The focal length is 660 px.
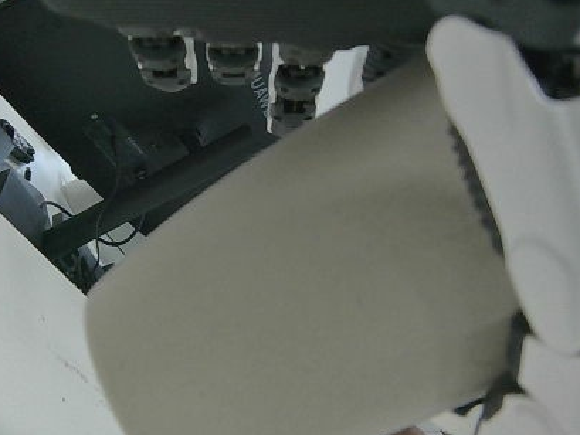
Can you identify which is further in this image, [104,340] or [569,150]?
[104,340]

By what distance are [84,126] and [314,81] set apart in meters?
0.611

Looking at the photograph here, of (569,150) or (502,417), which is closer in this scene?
(569,150)

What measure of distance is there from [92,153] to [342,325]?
69.2cm

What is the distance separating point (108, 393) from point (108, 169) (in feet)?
2.235

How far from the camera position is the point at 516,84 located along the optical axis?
0.074m

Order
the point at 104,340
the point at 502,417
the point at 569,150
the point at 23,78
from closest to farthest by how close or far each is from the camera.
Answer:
1. the point at 569,150
2. the point at 502,417
3. the point at 104,340
4. the point at 23,78

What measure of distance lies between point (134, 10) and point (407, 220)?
0.053 meters

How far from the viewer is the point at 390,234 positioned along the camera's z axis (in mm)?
108

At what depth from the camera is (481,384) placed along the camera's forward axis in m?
0.113

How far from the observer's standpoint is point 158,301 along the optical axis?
4.68 inches

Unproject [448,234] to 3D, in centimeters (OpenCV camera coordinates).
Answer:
(2.5, 0.3, 10.6)

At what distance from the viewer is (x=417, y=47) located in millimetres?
102

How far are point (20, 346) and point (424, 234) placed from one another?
50.0 cm

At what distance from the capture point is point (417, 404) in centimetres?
11.5

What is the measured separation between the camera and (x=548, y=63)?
7.4 centimetres

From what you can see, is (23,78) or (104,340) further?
(23,78)

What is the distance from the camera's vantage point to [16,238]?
0.616 meters

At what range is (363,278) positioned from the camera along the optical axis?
109 millimetres

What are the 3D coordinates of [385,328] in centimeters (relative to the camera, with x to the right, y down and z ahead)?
(1.6, 1.8, 11.0)

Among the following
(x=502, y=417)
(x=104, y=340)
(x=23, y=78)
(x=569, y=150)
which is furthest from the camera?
(x=23, y=78)

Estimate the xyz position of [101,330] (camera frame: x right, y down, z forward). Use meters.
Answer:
(-0.037, 0.022, 0.125)
